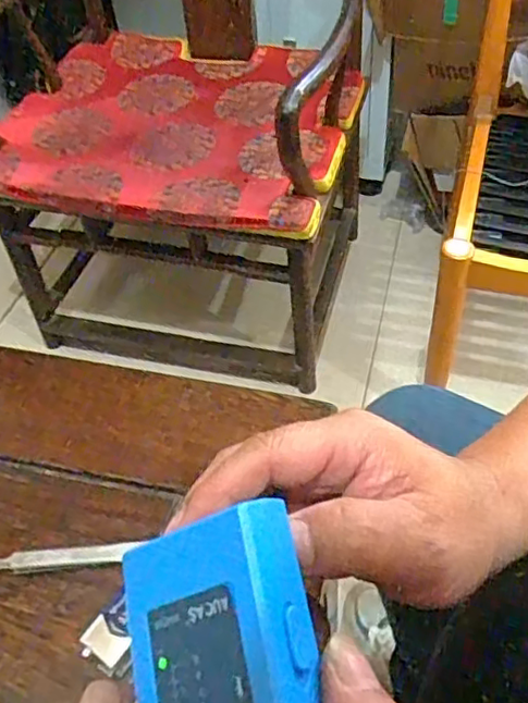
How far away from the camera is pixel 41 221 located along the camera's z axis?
1.135m

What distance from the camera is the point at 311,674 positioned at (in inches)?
8.52

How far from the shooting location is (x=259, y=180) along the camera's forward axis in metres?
0.994

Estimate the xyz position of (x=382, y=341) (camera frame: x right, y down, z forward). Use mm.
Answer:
(247, -23, 1349)

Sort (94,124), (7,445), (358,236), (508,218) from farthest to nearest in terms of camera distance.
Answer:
(358,236) > (94,124) > (508,218) > (7,445)

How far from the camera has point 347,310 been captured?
4.559 ft

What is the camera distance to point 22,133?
108.5cm

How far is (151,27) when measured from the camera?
1.520 meters

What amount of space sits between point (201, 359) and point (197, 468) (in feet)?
2.860

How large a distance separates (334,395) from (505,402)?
12.94 inches

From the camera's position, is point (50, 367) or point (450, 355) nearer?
point (50, 367)

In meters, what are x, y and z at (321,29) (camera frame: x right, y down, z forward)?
(0.119, -0.681, 1.304)

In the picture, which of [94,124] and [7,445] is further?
[94,124]

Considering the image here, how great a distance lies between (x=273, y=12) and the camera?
4.284 ft

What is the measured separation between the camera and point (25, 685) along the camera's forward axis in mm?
362

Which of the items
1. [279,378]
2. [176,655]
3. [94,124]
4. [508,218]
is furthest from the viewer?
[279,378]

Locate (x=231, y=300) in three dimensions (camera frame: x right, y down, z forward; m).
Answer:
(-0.066, -0.111, 1.399)

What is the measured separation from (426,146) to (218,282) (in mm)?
533

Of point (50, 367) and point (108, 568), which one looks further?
point (50, 367)

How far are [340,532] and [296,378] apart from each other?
103.5 cm

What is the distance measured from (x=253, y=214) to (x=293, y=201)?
6.6 cm

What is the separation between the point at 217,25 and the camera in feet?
3.796

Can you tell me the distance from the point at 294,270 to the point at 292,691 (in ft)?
2.910
